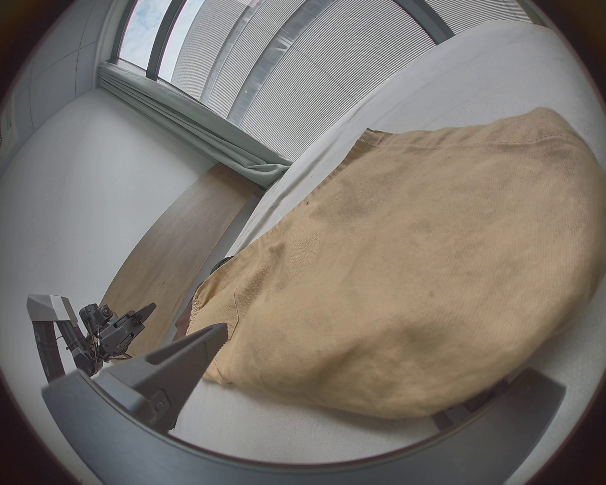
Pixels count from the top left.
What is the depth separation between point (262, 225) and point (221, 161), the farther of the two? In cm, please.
56.0 centimeters

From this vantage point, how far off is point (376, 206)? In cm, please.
10.5 centimeters

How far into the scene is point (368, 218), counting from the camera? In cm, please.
10.6 centimeters

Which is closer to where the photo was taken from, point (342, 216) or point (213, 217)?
point (342, 216)

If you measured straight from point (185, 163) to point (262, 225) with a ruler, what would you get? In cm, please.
105.4 centimeters

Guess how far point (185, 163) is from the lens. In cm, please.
99.2 centimeters

